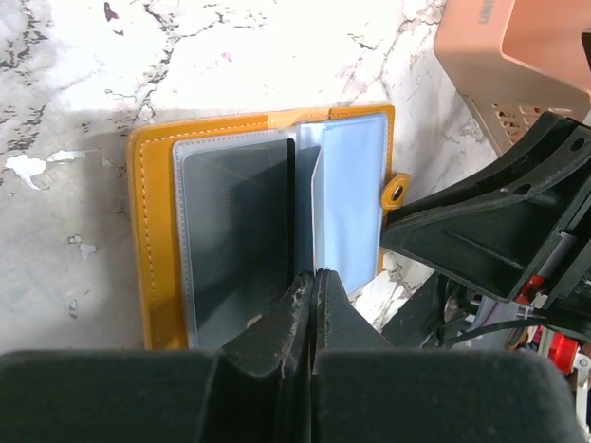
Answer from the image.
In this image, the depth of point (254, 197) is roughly 15.7 centimeters.
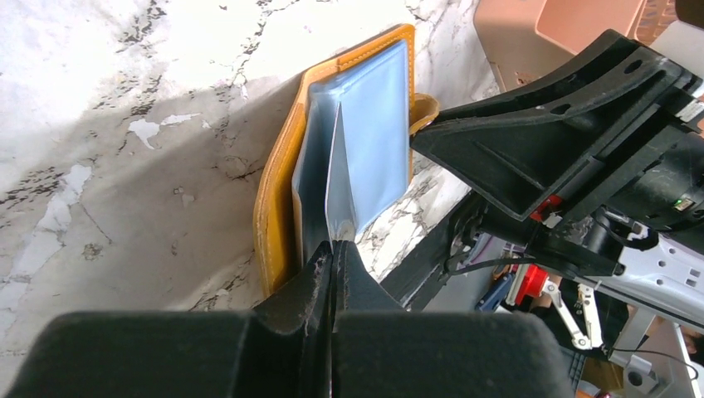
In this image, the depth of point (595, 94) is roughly 17.0 centimeters.
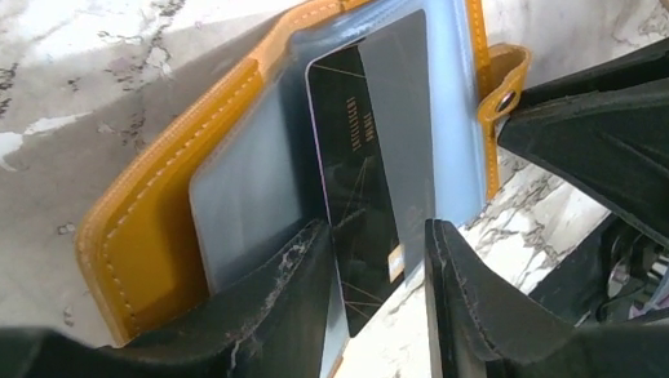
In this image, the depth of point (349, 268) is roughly 15.6 centimeters.
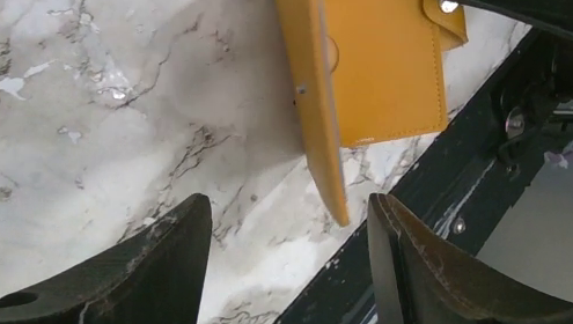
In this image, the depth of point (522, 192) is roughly 43.6 centimeters.
